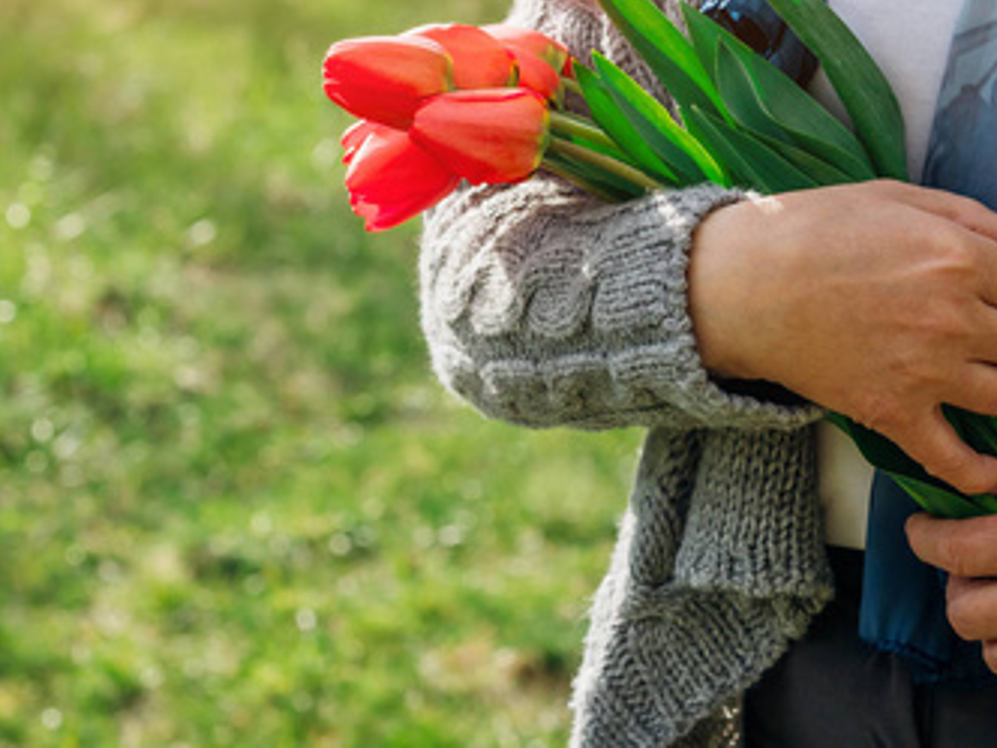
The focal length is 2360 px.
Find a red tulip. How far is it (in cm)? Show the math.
Pixel: (484, 133)
Edges: (412, 127), (548, 136)
Apparent size = sqrt((548 - 412)**2 + (136 - 127)**2) = 136 px
Actual size ~ 5.2 cm
Distance from the camera = focal length * actual size / apparent size = 2360 * 5.2 / 136 = 90.2 cm
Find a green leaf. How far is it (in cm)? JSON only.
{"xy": [830, 52], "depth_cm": 92.0}
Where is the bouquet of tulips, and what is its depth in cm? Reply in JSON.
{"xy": [644, 145], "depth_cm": 95.0}
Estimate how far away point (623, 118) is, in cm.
94.7
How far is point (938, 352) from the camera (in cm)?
87.7
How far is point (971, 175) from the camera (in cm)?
92.3
